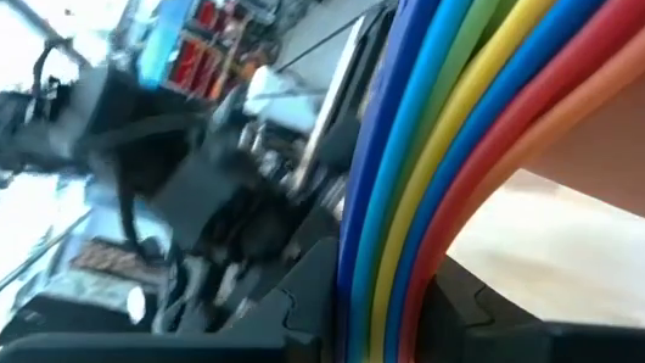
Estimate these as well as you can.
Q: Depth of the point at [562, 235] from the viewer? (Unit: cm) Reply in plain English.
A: The distance from the camera to the point at [562, 235] is 24.5 cm.
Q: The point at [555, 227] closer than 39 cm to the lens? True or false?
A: true
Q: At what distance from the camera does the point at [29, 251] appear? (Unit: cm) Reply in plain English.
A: The point at [29, 251] is at a depth of 413.1 cm.
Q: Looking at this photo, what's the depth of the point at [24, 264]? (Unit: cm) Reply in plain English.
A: The point at [24, 264] appears at a camera distance of 405.5 cm.
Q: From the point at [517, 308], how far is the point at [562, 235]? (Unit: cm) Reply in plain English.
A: A string stretched from the point at [517, 308] to the point at [562, 235] would measure 21.4 cm.
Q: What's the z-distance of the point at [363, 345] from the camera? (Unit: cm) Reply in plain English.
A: The distance between the lens and the point at [363, 345] is 8.3 cm.
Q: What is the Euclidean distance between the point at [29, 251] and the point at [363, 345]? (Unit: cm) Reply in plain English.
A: The point at [363, 345] lies at a distance from the point at [29, 251] of about 514.3 cm.
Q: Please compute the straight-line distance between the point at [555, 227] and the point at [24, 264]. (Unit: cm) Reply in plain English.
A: Measured point to point, the point at [555, 227] and the point at [24, 264] are 506.0 cm apart.
